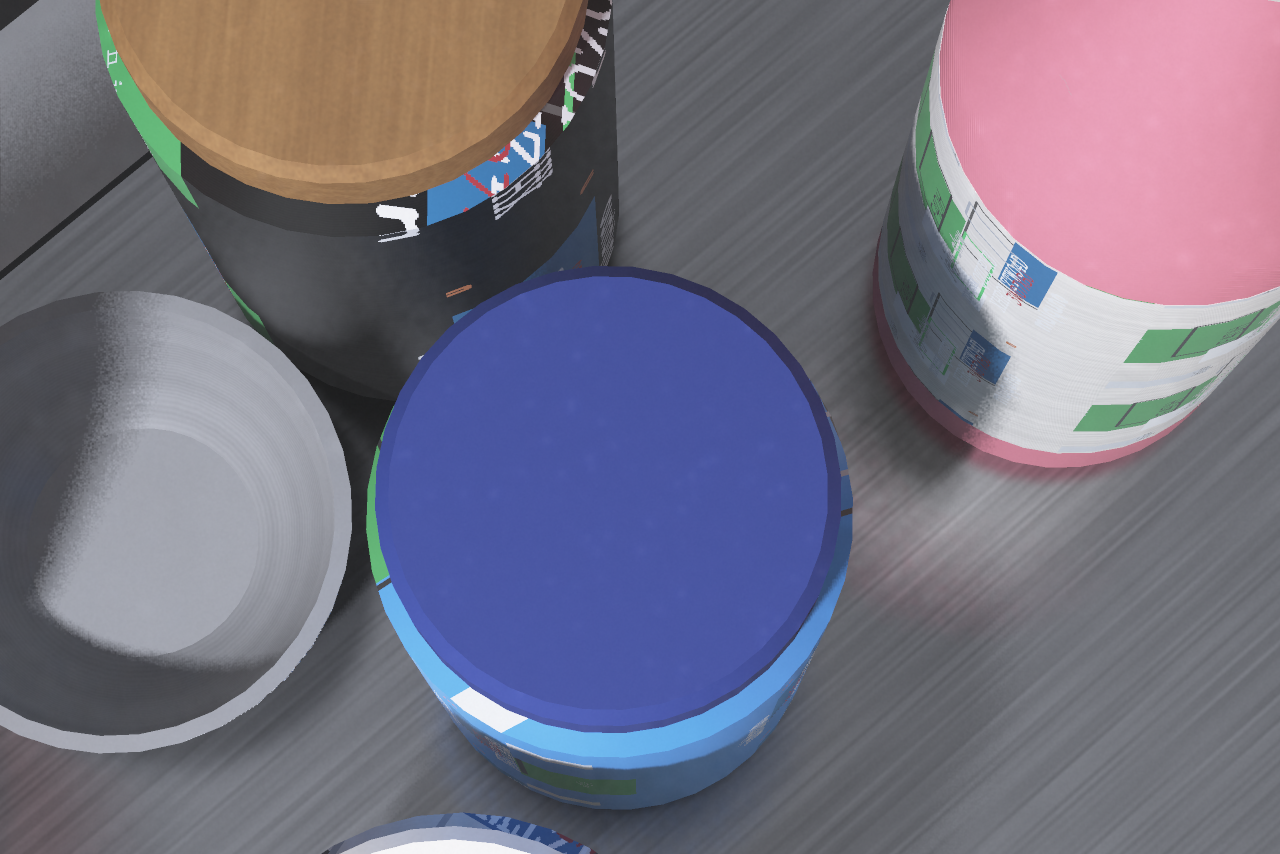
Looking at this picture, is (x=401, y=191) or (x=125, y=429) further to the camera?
(x=125, y=429)

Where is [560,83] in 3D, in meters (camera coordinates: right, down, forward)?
(-0.012, -0.050, 0.441)

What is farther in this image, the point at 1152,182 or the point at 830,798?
the point at 830,798

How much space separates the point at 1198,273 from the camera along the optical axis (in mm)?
415

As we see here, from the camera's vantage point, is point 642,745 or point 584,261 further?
point 584,261

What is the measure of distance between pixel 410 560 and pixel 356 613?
142 millimetres

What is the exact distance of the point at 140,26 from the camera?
42.6 centimetres

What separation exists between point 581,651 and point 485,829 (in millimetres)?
34

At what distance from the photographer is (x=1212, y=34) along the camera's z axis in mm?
378

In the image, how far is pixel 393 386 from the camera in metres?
0.55

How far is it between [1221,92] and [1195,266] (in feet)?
0.11

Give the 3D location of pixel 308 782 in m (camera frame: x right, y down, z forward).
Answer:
(-0.060, 0.064, 0.553)

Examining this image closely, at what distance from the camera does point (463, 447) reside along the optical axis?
1.383 feet

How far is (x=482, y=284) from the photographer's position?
0.49 meters

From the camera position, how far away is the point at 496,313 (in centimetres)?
42.5

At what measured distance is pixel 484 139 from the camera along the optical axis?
0.42 metres

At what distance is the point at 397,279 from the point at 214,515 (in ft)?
0.35

